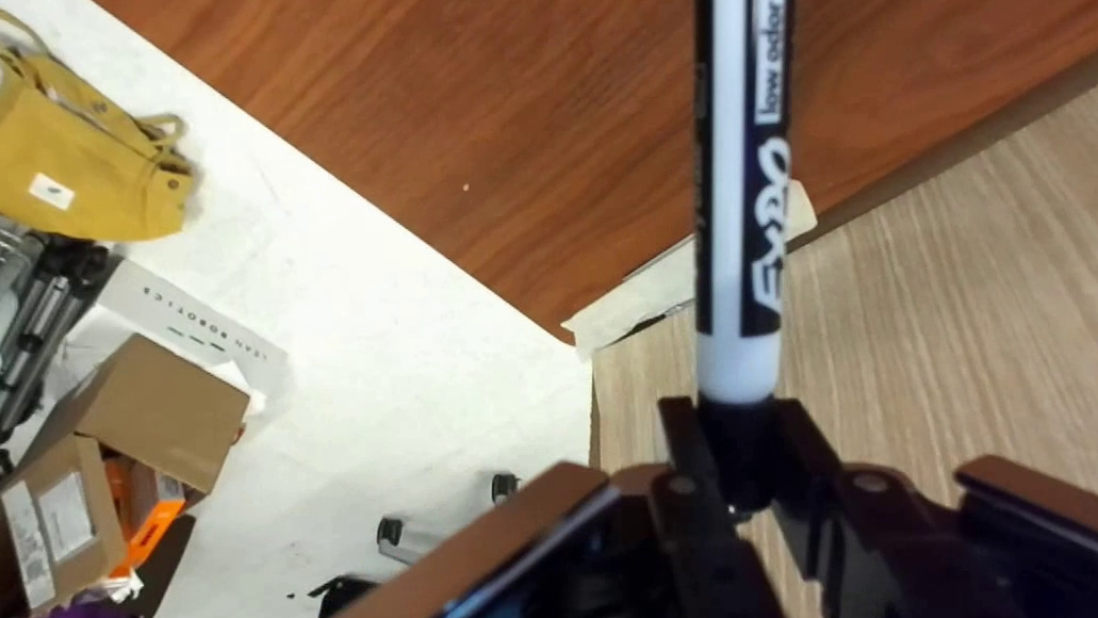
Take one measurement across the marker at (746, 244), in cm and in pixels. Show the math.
Real size ≈ 1.7 cm
Endpoints: (695, 244), (785, 245)
Apparent size = √((785 - 695)² + (245 - 244)²) = 90 px
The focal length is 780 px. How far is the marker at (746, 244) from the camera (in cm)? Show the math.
Depth = focal length · real size / apparent size = 780 · 1.7 / 90 = 14.7 cm
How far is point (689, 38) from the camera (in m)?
0.245
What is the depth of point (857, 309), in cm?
27.2
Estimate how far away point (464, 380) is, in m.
1.464
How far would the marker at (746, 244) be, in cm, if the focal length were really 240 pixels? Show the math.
Depth = focal length · real size / apparent size = 240 · 1.7 / 90 = 4.5 cm
